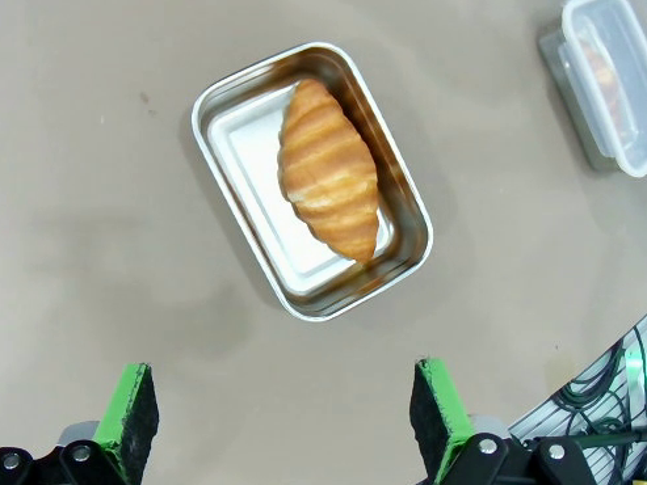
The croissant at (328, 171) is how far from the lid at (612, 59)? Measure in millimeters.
398
